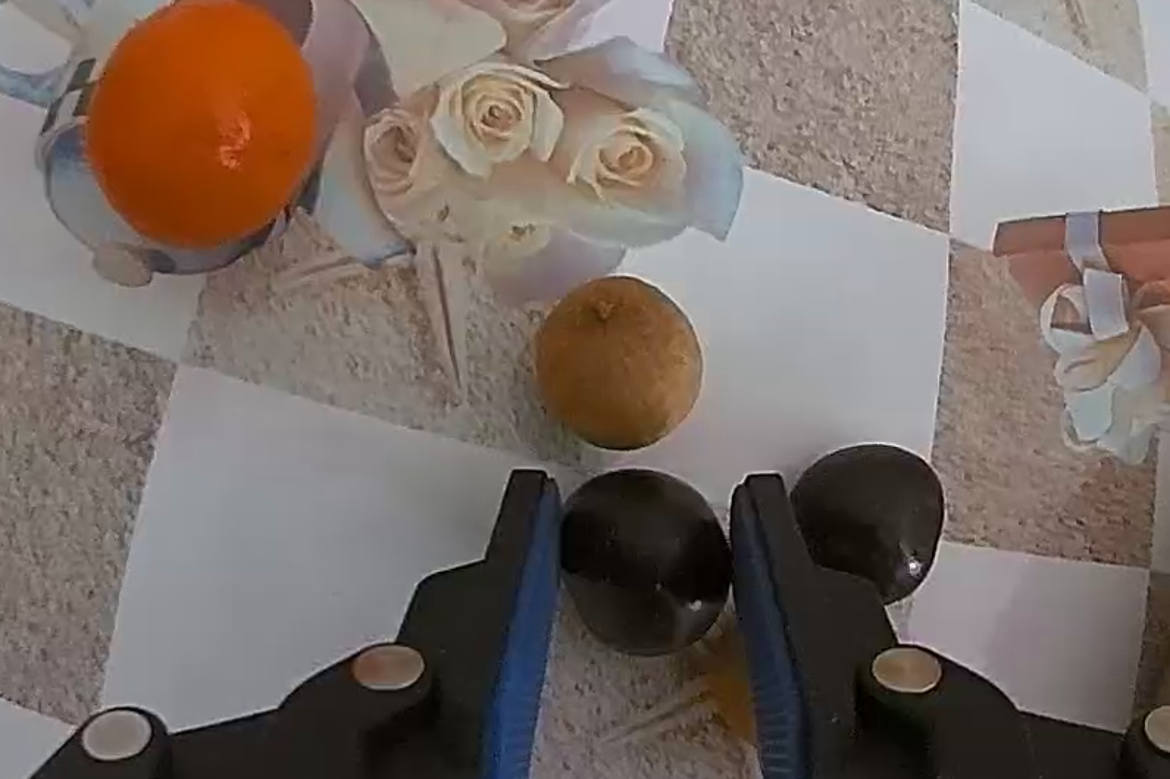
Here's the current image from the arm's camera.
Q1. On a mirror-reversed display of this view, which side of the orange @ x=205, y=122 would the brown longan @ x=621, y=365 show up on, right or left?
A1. left

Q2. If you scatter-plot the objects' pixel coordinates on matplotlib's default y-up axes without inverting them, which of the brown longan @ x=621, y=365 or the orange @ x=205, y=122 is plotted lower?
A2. the orange

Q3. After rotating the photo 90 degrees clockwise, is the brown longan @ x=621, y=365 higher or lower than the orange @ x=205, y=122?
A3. lower

